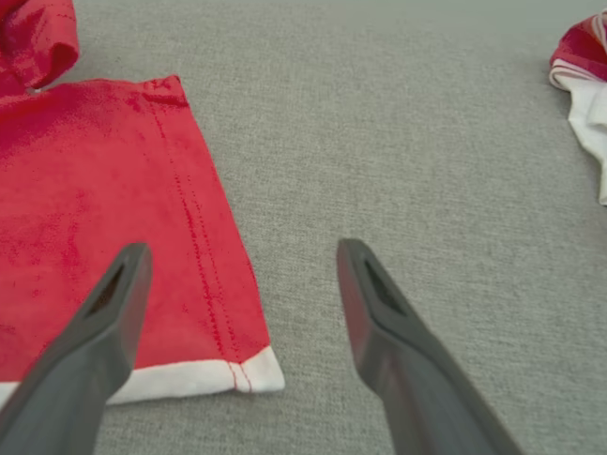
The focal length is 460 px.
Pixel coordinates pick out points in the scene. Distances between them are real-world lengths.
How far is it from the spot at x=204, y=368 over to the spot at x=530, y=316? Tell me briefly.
0.128 m
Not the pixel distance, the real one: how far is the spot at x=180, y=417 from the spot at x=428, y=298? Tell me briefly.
Roughly 0.102 m in a straight line.
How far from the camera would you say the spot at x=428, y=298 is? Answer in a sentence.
That's 0.188 m.
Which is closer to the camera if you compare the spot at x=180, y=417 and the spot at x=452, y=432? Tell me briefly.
Closer: the spot at x=452, y=432
